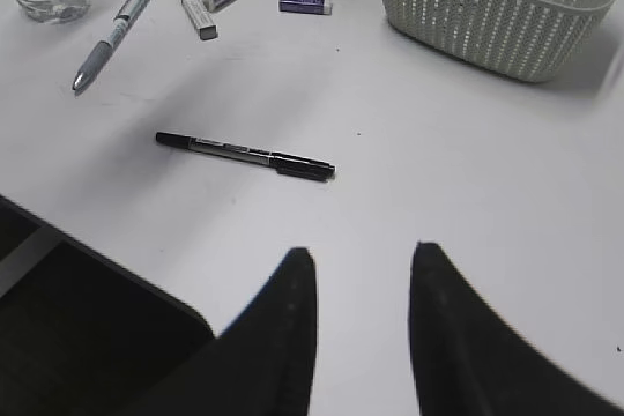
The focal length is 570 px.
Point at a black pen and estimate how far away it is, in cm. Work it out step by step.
Location: (291, 165)
Endpoints: (157, 140), (334, 173)
Apparent size = sqrt((334 - 157)^2 + (173 - 140)^2) = 180 px
Physical size: about 13.6 cm
Depth = focal length * physical size / apparent size = 570 * 13.6 / 180 = 43.1 cm
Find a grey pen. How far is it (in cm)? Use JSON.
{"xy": [104, 50], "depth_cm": 47.7}
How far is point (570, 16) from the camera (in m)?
0.43
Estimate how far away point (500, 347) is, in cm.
8.0
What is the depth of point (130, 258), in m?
0.37
